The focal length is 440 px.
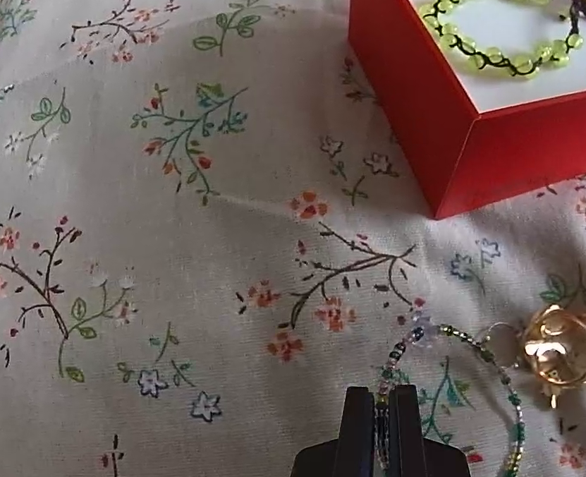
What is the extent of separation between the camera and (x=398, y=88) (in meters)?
0.171

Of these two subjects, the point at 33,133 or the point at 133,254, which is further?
the point at 33,133

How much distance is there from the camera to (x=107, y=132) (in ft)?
0.648

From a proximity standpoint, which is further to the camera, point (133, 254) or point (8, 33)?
point (8, 33)

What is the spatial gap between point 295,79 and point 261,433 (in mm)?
131

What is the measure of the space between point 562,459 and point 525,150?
0.331 ft

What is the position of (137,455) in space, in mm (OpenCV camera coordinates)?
(-52, 67, 149)

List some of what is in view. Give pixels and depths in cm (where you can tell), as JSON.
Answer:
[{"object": "thin beaded strand", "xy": [445, 341]}, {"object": "green bead bracelet", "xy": [494, 27]}, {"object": "gold pendant", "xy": [565, 356], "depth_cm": 15.0}]

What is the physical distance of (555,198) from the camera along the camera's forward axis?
17.2cm

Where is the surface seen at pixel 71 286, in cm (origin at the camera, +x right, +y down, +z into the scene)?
(-8.0, 1.6, 17.4)

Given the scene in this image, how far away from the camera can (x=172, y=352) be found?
161 mm

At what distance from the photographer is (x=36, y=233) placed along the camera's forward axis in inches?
7.30

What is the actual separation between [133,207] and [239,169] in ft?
0.135

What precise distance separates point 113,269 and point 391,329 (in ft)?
0.318

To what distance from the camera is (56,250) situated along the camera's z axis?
181 millimetres

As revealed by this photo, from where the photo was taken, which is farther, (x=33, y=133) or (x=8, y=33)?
(x=8, y=33)

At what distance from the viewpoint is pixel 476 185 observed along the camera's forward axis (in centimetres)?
15.8

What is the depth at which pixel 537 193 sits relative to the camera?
0.574 feet
